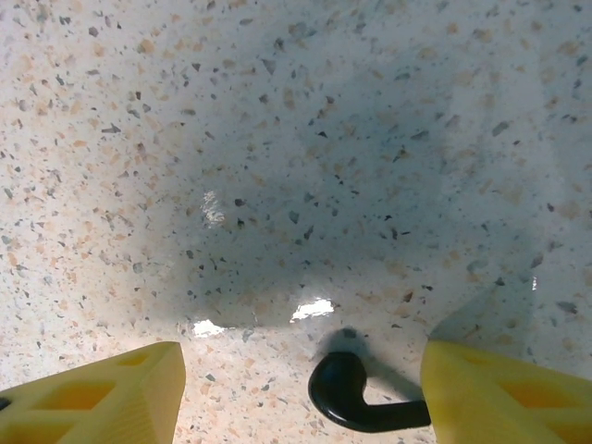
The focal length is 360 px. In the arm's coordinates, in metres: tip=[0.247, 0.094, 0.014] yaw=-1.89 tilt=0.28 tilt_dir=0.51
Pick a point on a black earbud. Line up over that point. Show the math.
Black earbud: at (338, 379)
Spot straight below the gripper: (307, 347)
Gap right in the picture ≈ 0.009 m
Gap up in the picture ≈ -0.005 m
Picture right, in the arm's axes = (cos(yaw), sin(yaw)) = (cos(-1.89), sin(-1.89)) = (-0.314, -0.949)
Picture up, in the arm's axes = (-sin(yaw), cos(yaw)) = (0.949, -0.314)
Move = gap right × picture right + gap up × picture up = 0.009 × (-0.314, -0.949) + (-0.005) × (0.949, -0.314) = (-0.008, -0.007) m
Target = tip + move = (0.247, 0.094) + (-0.008, -0.007) = (0.239, 0.087) m
Distance to move = √((-0.008)² + (-0.007)²) = 0.011 m
Already lined up (within 0.02 m)? 0.011 < 0.02, so yes
